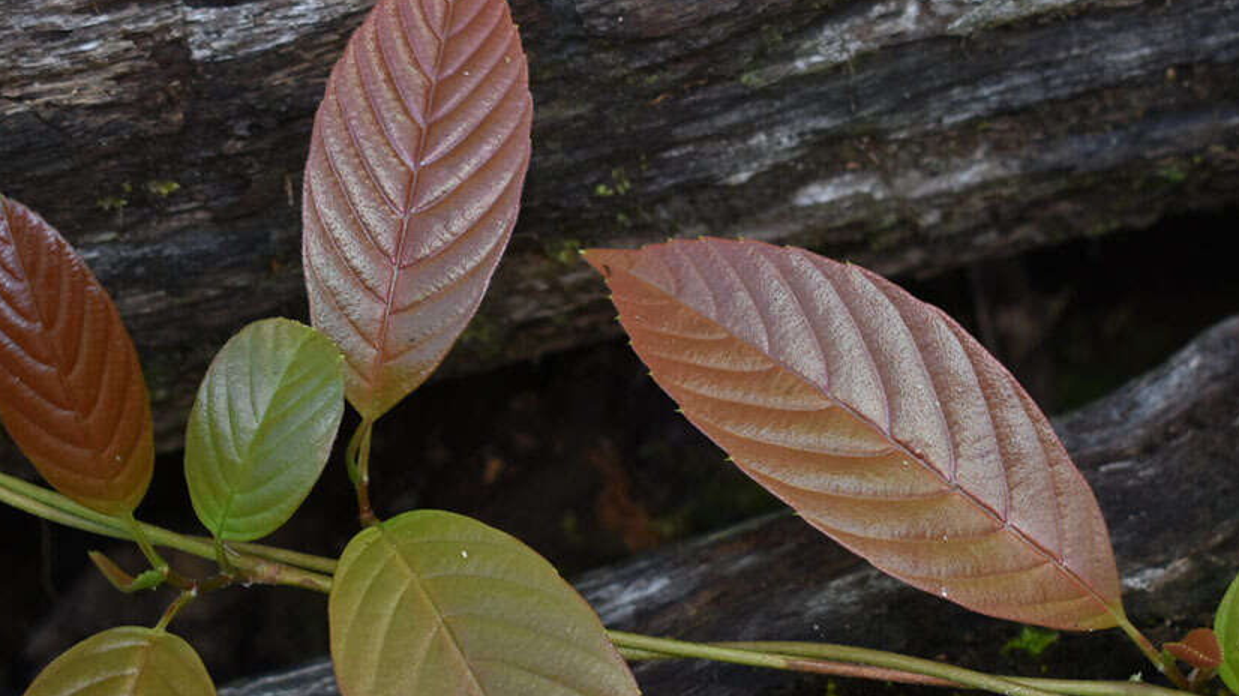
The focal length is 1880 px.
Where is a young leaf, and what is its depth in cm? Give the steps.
Position in the image: (870, 423)
Opposite edges: (585, 251), (1119, 600)
Apparent size = sqrt((1119 - 585)^2 + (600 - 251)^2) = 638 px
Actual size: about 9.1 cm
Distance = focal length * actual size / apparent size = 1880 * 9.1 / 638 = 26.8 cm
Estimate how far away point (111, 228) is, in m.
0.312
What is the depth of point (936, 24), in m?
0.314
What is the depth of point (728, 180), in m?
0.330
